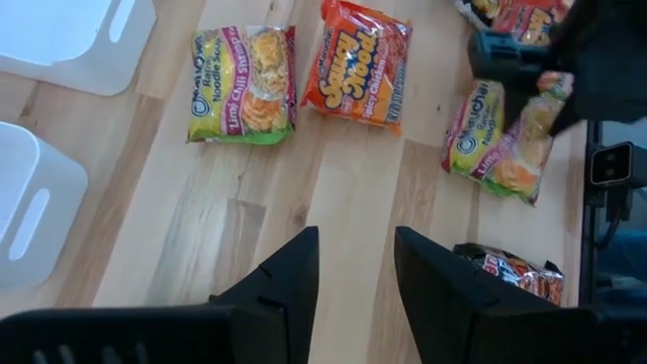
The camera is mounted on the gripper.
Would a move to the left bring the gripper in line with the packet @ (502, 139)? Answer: No
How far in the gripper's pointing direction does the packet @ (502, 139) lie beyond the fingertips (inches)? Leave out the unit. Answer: 9.4
